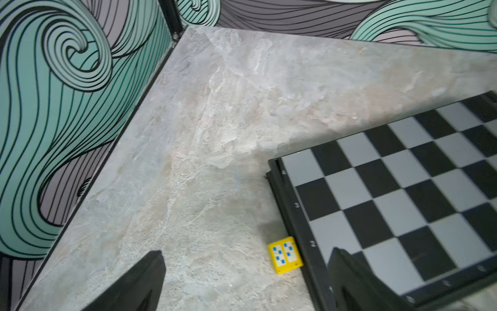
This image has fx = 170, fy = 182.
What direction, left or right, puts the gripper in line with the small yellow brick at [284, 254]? Right
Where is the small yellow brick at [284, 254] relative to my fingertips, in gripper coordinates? Right 43 mm, down 85 mm and forward 63 mm
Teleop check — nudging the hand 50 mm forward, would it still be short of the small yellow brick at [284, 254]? Yes
